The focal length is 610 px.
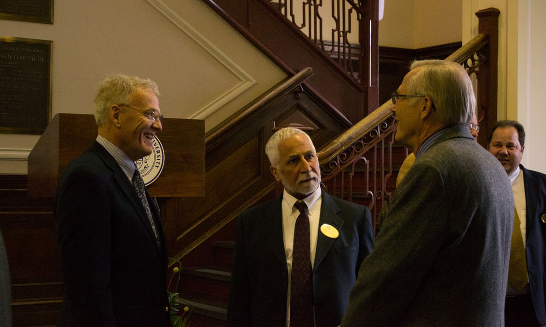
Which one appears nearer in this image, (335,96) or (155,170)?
(155,170)

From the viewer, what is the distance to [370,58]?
258 inches

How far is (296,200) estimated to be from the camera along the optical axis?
280cm

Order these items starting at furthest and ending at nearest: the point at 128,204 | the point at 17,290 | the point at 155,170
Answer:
the point at 17,290 → the point at 155,170 → the point at 128,204

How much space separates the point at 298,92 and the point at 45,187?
329 cm

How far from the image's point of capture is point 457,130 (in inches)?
71.1

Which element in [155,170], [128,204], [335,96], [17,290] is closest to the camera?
[128,204]

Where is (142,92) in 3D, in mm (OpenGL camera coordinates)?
(-524, 285, -2439)

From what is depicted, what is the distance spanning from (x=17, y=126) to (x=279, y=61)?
96.9 inches

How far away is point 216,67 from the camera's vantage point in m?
5.71

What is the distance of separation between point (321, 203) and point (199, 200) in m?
2.73

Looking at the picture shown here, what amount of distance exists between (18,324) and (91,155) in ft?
10.1

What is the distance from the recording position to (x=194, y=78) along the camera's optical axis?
5.62 metres

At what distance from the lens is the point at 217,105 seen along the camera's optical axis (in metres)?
5.63

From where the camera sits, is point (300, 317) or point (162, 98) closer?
point (300, 317)

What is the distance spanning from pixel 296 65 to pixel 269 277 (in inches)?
151

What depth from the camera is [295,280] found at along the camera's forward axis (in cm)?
259

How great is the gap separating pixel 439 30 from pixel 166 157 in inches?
287

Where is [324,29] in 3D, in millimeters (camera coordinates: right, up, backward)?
(752, 1953, -8828)

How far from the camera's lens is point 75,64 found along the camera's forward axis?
524 cm

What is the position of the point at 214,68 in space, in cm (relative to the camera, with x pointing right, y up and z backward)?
(-55, 89, -570)

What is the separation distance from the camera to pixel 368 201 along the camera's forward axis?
491 centimetres

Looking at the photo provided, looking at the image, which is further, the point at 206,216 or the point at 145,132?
the point at 206,216
